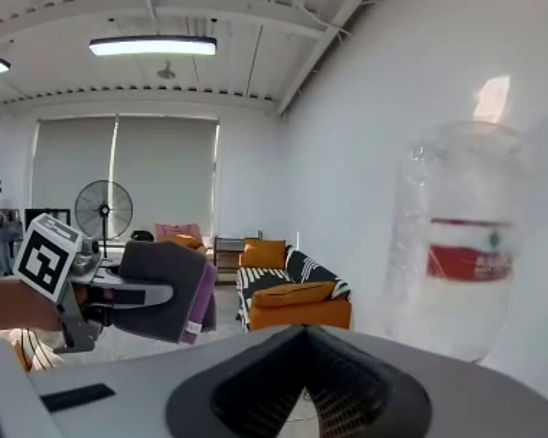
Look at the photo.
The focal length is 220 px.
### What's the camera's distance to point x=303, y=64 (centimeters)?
200.3 cm

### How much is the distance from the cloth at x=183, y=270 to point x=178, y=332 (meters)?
0.087 m

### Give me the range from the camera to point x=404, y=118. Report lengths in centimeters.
92.7 cm

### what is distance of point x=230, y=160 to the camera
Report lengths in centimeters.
328.3 cm

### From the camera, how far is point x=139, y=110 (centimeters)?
297.9 cm

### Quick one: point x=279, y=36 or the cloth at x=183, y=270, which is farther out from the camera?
Point x=279, y=36

